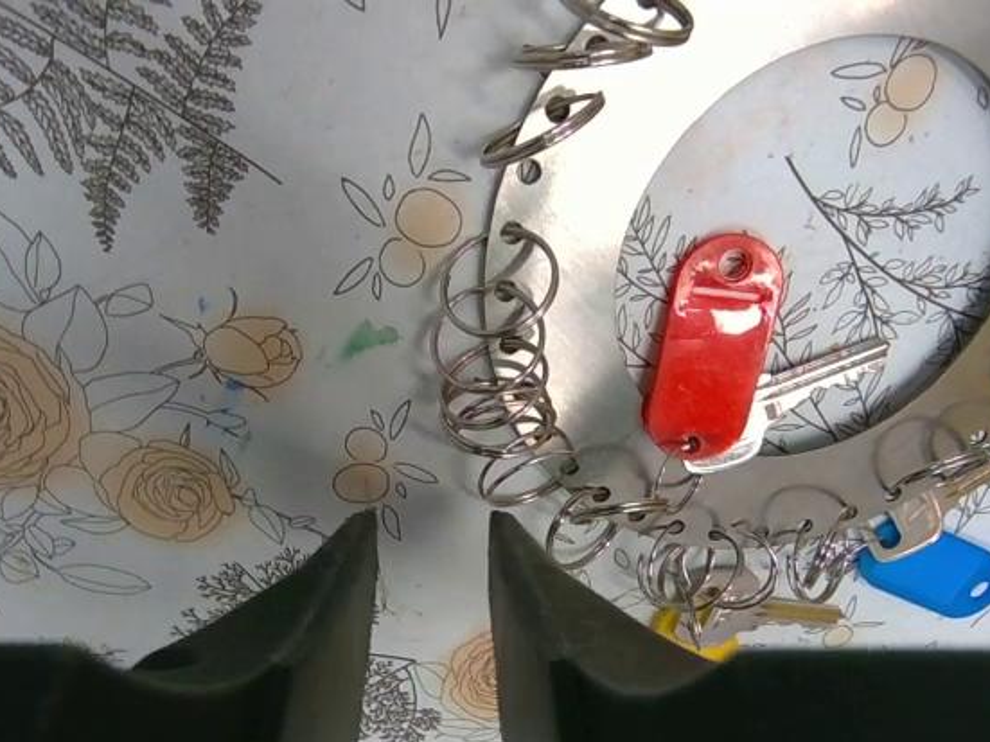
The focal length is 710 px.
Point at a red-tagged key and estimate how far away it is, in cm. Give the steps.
Pixel: (726, 297)
Edges: (682, 457), (741, 235)
Span in the image = √((741 − 682)² + (457 − 235)²) = 230 px
True span ≈ 4.8 cm
Distance = focal length × true span ÷ span in the image = 710 × 4.8 ÷ 230 = 14.8 cm
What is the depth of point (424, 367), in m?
0.150
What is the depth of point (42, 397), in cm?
14.3
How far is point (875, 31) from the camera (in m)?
0.127
